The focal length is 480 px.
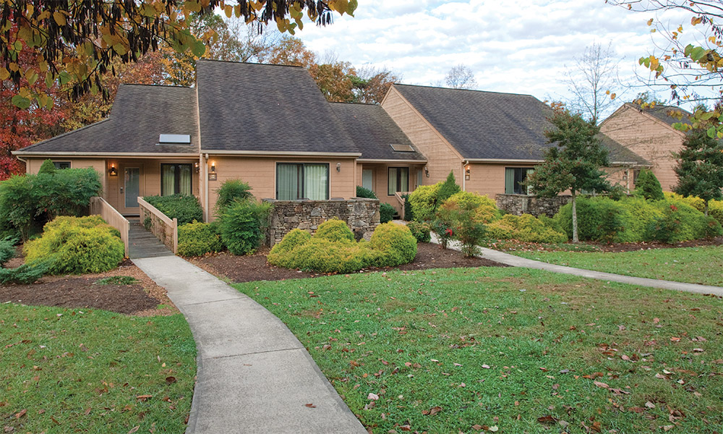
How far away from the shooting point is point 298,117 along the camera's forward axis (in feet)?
61.8

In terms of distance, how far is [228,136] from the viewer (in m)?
16.7

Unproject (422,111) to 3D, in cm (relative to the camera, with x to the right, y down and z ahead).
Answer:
(310, -534, 2436)

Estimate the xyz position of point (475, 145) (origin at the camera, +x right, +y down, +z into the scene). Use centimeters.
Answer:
(529, -331, 2230)

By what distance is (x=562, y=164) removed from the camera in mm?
16500

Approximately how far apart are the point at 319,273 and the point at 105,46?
7168 millimetres

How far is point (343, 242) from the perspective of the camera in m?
12.1

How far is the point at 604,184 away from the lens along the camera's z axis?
1688 cm

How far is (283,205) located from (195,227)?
2550mm

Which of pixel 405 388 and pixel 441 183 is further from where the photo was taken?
pixel 441 183

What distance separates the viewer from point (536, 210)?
19562mm

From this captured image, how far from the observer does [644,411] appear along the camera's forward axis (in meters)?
3.97

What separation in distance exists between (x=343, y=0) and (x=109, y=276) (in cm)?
859

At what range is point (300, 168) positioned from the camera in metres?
17.4

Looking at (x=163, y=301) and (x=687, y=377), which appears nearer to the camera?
(x=687, y=377)

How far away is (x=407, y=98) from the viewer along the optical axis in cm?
2538

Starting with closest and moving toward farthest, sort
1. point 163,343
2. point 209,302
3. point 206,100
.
1. point 163,343
2. point 209,302
3. point 206,100

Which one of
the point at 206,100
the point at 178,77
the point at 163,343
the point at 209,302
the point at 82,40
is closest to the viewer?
the point at 82,40

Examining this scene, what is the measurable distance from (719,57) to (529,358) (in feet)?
11.7

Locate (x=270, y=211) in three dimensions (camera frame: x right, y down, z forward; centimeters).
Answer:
(-271, -16, 1420)

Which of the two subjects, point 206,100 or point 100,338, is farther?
point 206,100

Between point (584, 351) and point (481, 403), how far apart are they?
185cm

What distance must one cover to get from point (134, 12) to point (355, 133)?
65.5ft
